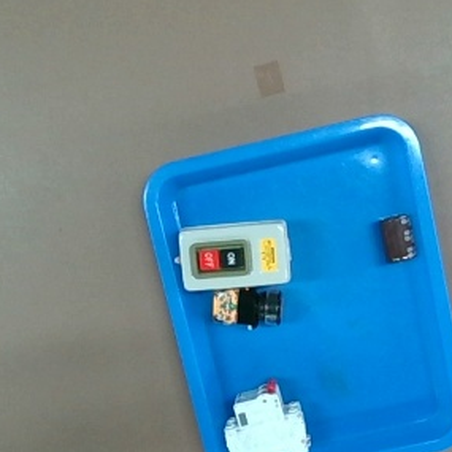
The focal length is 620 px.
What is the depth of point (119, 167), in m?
0.600
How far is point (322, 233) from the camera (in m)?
0.603
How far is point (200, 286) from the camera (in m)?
0.561
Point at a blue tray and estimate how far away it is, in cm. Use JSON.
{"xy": [365, 344], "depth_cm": 61.9}
